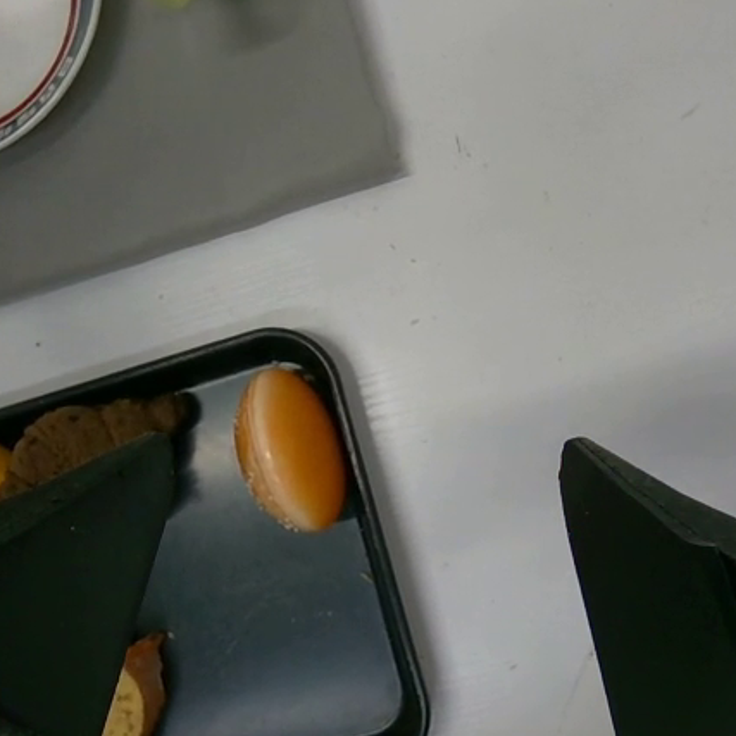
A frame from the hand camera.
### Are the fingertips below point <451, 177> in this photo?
Yes.

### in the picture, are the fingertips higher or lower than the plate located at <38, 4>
Lower.

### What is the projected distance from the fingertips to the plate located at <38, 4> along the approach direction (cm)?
34 cm.

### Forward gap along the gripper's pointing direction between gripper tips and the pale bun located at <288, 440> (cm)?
10 cm.

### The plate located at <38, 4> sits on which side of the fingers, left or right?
Left.

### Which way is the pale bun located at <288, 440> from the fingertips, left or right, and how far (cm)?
4 cm to the left.

